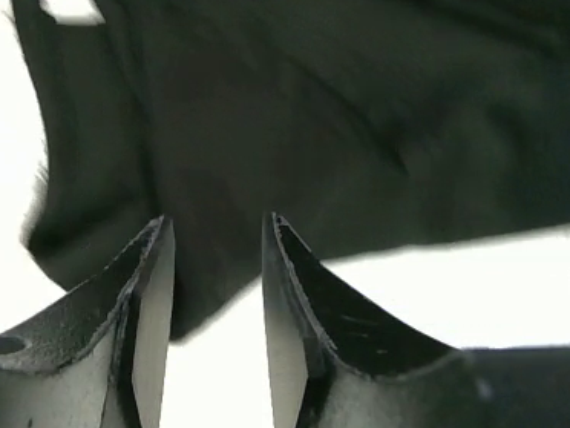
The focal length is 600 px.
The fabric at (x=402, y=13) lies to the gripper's right.
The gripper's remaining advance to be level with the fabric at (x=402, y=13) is 104 mm.
